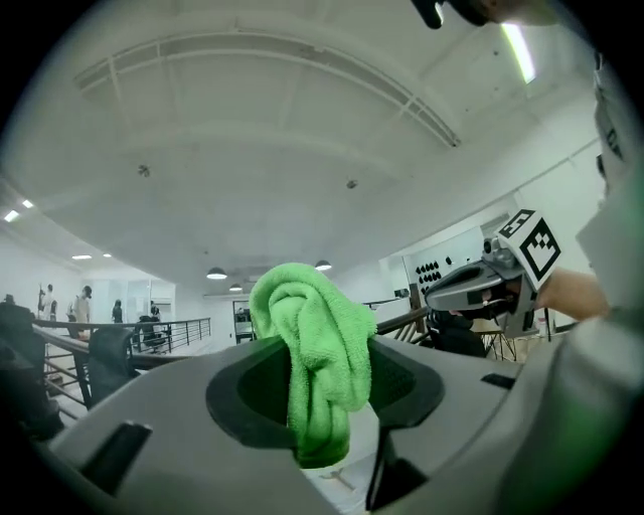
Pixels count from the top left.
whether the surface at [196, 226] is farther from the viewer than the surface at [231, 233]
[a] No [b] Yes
[a]

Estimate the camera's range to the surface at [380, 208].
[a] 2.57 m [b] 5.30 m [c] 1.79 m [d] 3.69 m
[d]

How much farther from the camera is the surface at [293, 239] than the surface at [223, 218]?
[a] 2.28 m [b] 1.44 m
[b]

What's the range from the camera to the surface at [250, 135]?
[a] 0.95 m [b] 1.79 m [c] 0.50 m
[b]

